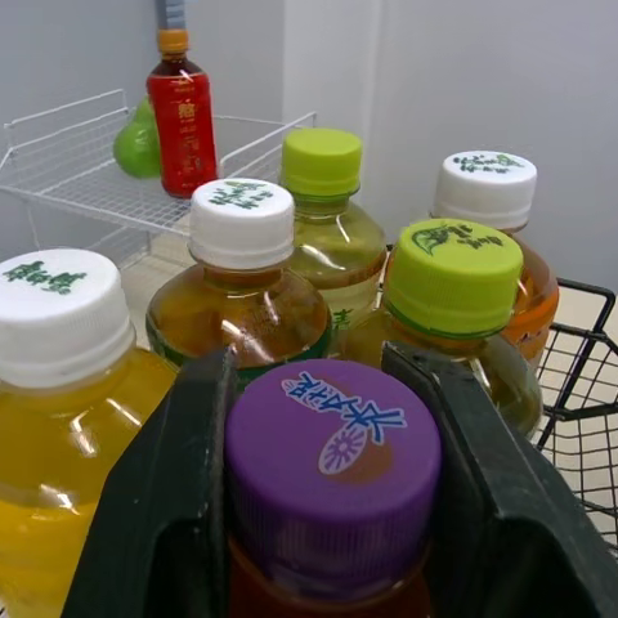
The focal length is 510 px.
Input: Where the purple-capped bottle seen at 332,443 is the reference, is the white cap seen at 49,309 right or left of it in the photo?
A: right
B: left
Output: B
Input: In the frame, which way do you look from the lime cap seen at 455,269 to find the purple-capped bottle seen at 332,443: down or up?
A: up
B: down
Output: B
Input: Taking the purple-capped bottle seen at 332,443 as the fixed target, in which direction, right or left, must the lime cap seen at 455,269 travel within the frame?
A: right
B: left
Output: B
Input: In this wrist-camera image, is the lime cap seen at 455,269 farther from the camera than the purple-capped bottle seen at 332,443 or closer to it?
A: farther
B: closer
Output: A
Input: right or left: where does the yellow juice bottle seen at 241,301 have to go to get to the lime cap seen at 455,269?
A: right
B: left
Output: A
